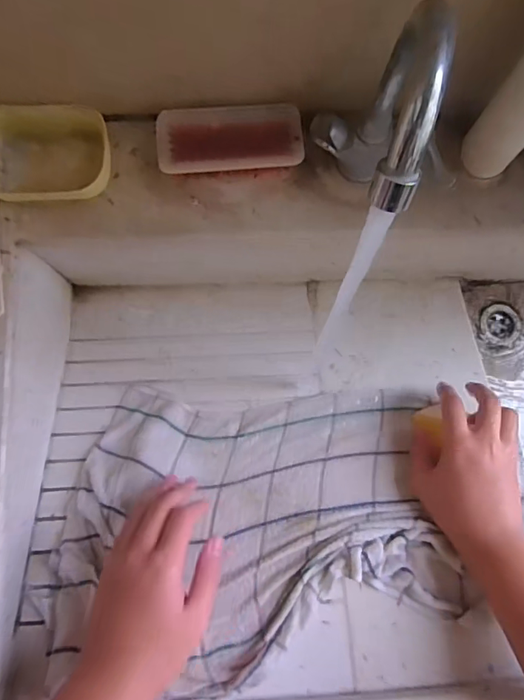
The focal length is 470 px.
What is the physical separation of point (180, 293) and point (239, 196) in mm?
201

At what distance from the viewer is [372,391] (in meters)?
0.542

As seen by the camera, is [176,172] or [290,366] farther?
[290,366]

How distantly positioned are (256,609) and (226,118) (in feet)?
1.488

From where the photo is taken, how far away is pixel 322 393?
1.779 feet

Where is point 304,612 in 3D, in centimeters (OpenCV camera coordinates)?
(3.9, 23.9, 42.8)

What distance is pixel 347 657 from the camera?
1.363ft

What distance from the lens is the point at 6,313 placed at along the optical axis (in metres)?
0.433

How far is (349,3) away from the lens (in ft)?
1.139

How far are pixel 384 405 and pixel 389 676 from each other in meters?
0.258

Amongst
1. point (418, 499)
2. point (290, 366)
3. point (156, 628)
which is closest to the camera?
point (156, 628)

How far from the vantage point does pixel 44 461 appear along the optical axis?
0.506 meters

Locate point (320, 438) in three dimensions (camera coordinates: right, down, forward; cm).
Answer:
(6.5, 9.6, 51.6)

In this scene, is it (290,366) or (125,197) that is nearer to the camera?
(125,197)

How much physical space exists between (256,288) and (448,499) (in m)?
0.332

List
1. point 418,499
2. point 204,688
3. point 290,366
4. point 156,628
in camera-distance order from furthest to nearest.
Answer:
point 290,366 > point 418,499 > point 204,688 > point 156,628

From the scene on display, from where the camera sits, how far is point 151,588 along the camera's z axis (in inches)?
14.35

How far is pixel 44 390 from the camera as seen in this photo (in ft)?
1.687

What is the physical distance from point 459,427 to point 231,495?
23.8 cm

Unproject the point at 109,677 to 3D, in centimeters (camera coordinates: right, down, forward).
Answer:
(-10.8, 23.3, 33.9)

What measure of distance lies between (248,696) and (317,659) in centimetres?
6.6

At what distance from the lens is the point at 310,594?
1.421 feet

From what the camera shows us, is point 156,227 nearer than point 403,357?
Yes
